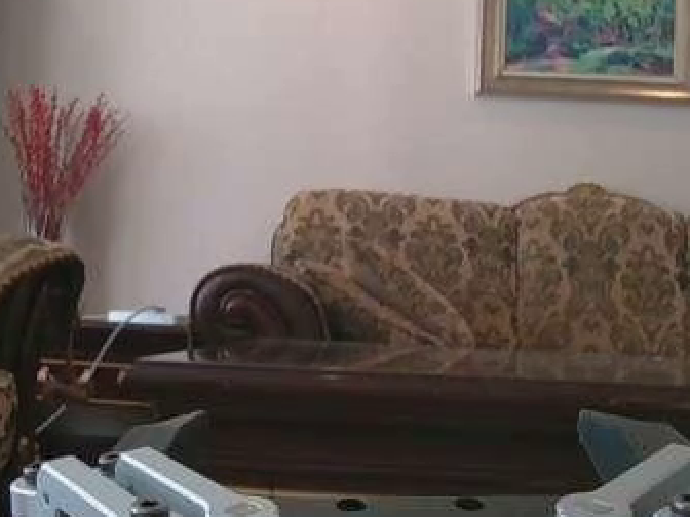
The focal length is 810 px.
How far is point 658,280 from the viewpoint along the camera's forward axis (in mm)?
2440

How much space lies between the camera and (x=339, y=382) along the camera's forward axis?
644mm

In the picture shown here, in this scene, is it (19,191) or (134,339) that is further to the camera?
(19,191)

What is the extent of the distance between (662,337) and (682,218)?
1.332ft

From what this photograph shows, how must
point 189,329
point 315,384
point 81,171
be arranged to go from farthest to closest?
point 81,171 → point 189,329 → point 315,384

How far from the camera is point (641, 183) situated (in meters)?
2.772

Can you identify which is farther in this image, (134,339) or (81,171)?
(81,171)

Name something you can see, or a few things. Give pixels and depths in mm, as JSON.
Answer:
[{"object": "table", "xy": [553, 407], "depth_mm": 642}]

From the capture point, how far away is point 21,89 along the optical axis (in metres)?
2.874

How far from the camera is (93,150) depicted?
276.3 centimetres

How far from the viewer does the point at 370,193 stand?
2562 mm

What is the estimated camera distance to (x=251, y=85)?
284.6cm

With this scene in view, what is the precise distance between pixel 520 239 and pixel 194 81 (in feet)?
4.155

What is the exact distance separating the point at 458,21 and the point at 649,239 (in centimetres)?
100.9

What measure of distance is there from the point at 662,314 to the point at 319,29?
58.88 inches

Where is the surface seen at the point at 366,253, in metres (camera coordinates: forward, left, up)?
(2.031, -0.054, 0.013)

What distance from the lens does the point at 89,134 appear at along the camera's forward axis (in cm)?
276.9

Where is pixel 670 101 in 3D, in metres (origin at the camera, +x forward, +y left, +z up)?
(2.784, -1.130, 0.546)
